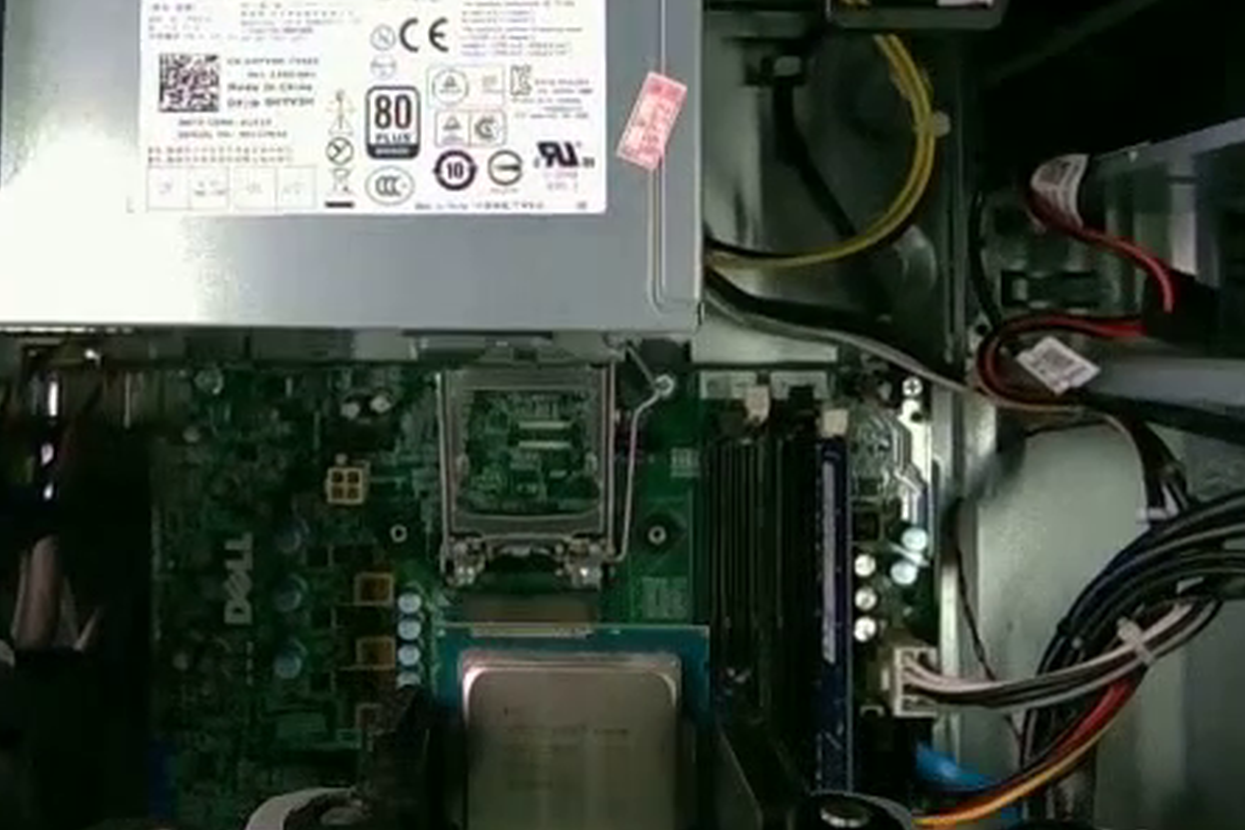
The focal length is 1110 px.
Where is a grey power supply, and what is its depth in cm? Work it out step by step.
Pixel: (340, 85)
Edges: (4, 92), (696, 92)
Span in pixels = 696 − 4 = 692 px
Real span ≈ 11.5 cm
Depth = focal length × real span / span in pixels = 1110 × 11.5 / 692 = 18.4 cm
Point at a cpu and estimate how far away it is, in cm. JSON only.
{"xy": [570, 772], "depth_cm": 14.5}
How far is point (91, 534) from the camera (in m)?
0.246
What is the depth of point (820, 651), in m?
0.307
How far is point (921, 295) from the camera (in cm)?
33.5
